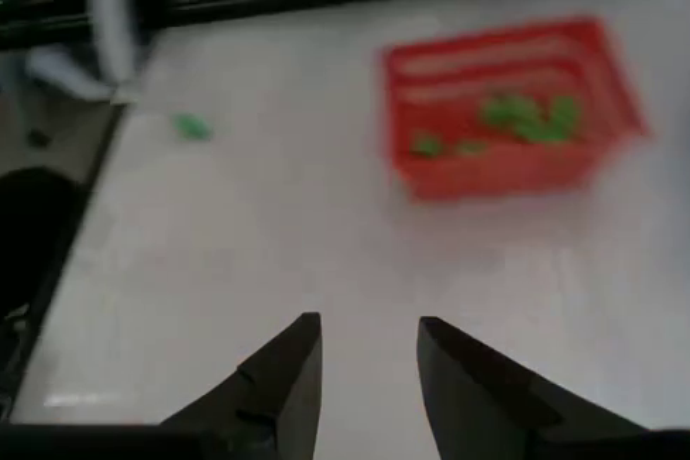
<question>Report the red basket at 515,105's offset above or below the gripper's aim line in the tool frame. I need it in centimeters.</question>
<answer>up 4.2</answer>
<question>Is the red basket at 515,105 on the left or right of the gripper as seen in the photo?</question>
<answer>right</answer>
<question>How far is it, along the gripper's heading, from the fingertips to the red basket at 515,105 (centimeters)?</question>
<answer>26.9</answer>
